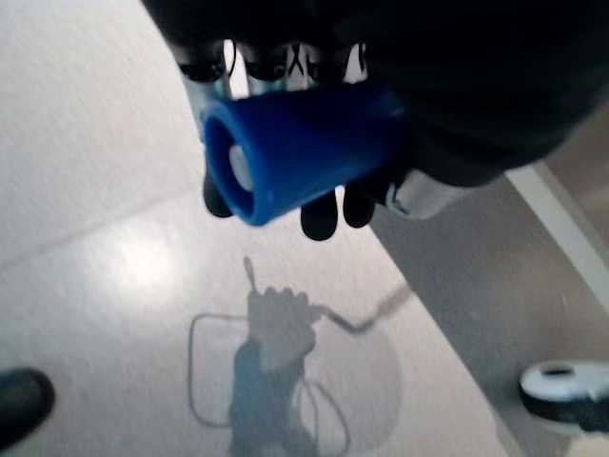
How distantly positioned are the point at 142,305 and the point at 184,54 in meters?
0.336

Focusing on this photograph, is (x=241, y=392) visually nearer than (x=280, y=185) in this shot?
No

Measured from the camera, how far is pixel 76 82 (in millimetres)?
432

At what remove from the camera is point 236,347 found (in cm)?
36.9

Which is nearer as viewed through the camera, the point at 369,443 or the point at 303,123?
the point at 303,123

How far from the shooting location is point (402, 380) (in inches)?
16.35

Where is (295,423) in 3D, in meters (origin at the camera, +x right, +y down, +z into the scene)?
(-0.019, 0.216, 0.359)

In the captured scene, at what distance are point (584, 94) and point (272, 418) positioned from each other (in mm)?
392

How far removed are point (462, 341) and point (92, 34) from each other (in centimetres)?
75.8

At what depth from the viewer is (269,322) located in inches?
15.37

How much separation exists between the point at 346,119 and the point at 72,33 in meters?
0.607

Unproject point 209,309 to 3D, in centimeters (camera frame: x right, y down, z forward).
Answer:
(-12.7, 8.2, 37.4)

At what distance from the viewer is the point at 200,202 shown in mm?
421

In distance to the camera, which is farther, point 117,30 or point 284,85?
point 117,30

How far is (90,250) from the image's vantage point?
35.9cm

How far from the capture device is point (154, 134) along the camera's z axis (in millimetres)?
439

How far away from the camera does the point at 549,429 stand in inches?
17.80
